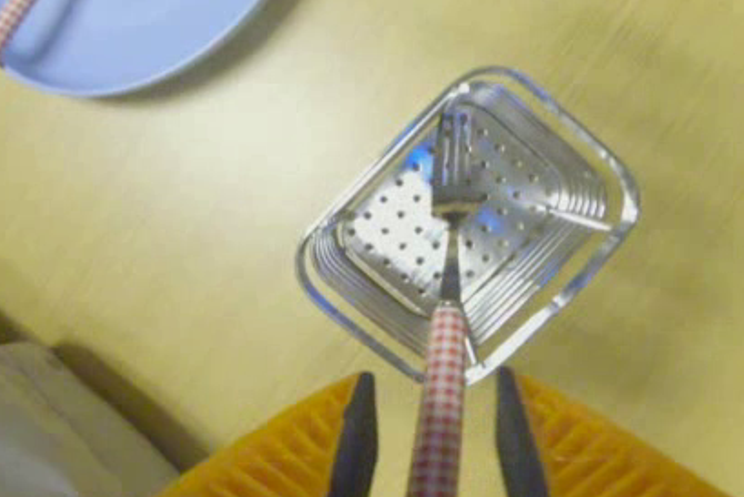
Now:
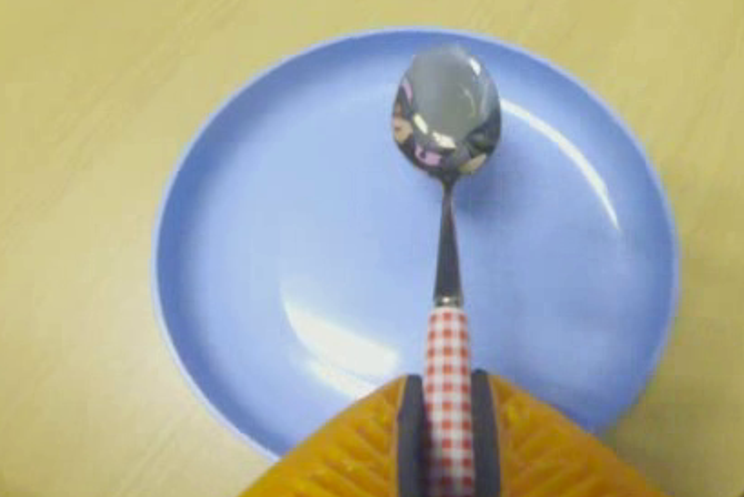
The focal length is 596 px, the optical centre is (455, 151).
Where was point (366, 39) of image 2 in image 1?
out of view
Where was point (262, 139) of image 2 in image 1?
out of view
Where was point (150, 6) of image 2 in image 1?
out of view
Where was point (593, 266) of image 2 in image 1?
out of view
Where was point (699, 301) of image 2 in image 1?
out of view
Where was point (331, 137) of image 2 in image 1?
out of view
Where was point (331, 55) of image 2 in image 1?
out of view
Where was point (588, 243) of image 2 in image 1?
out of view
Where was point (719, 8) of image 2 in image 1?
out of view
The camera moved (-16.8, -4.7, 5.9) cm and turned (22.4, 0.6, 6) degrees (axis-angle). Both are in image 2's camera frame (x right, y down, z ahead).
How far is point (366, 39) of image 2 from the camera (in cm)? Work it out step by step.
In image 1: out of view, so can't triangulate
Depth by eye: about 26.0 cm
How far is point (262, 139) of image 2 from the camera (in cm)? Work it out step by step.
In image 1: out of view, so can't triangulate
Depth by eye: about 25.4 cm
